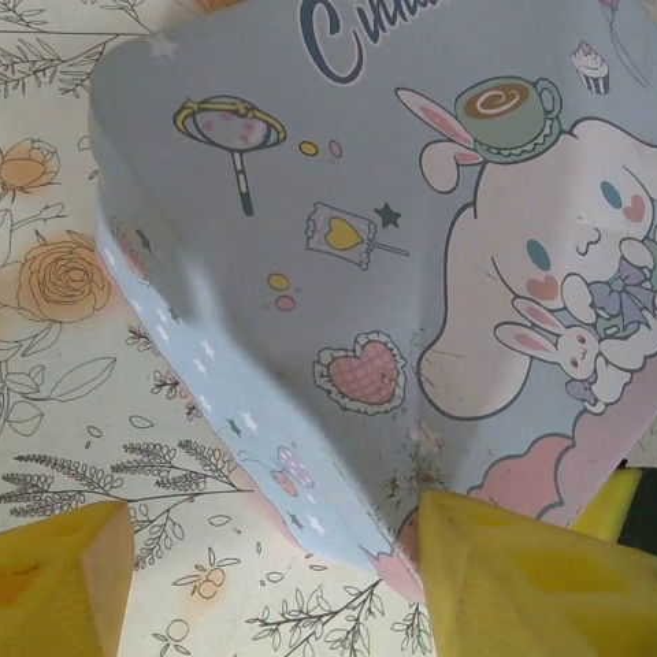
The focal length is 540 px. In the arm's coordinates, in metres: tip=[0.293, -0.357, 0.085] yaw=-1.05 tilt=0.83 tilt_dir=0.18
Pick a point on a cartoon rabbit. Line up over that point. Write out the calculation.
Cartoon rabbit: pixel (597, 382)
Spot straight below the gripper: (192, 517)
Offset right in the image ≈ 0.075 m
Offset up in the image ≈ 0.028 m
Image right, in the arm's axes = (cos(yaw), sin(yaw)) = (cos(-1.05), sin(-1.05)) = (0.498, -0.867)
Image up, in the arm's axes = (-sin(yaw), cos(yaw)) = (0.867, 0.498)
Move = offset right × image right + offset up × image up = 0.075 × (0.498, -0.867) + 0.028 × (0.867, 0.498) = (0.062, -0.051) m
Target = tip + move = (0.293, -0.357) + (0.062, -0.051) = (0.355, -0.408) m
Length of the move = √(0.062² + (-0.051)²) = 0.080 m
Lined up already (within 0.02 m)? 0.080 ≥ 0.02, so no
